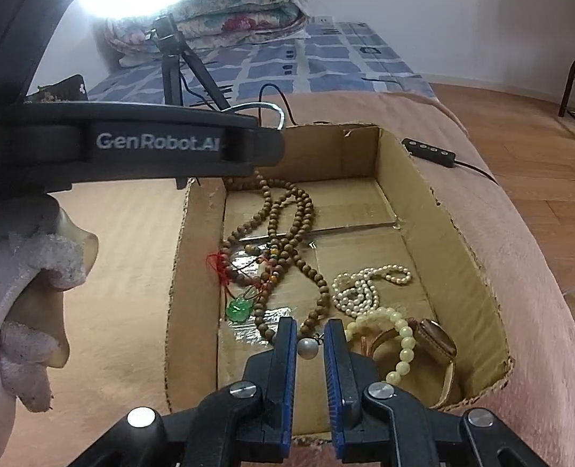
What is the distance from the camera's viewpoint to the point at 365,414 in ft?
0.233

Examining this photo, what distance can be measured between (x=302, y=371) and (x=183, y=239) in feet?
0.373

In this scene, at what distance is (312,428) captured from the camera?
167mm

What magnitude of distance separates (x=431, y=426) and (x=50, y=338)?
0.126m

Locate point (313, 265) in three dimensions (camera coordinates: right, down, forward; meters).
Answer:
(0.021, 0.025, 0.257)

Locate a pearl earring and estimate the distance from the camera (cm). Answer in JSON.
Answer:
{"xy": [308, 348], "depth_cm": 12.7}

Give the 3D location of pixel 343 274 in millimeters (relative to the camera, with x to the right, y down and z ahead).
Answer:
(43, 31, 247)

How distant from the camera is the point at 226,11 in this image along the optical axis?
35.65 inches

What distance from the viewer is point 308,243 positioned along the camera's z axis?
272 mm

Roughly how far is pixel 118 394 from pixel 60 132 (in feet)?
0.670

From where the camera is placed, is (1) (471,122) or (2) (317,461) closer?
(2) (317,461)

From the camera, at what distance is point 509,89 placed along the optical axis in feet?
4.596

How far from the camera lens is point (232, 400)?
0.072m

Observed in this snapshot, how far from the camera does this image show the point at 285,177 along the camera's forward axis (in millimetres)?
331

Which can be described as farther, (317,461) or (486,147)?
(486,147)

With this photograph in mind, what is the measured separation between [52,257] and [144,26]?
1176mm

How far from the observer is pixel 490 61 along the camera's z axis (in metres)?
1.319

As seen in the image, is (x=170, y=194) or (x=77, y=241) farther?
(x=170, y=194)
